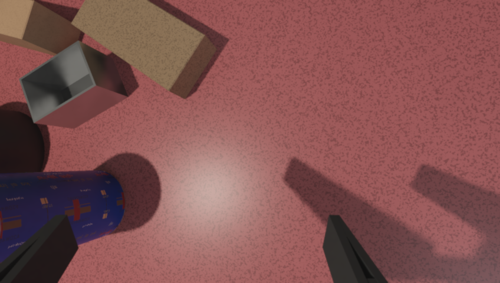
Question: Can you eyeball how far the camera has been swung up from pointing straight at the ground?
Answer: 13°

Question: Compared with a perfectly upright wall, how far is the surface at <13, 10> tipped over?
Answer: 90°

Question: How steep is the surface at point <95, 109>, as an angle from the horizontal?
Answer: 90°

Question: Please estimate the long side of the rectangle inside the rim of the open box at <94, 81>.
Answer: 6.7 centimetres

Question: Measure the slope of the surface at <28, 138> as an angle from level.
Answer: 90°

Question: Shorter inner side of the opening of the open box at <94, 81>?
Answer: 4.3 centimetres

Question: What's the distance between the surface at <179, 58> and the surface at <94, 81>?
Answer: 7.8 centimetres

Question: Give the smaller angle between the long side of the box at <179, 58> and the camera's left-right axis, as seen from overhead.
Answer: 34°

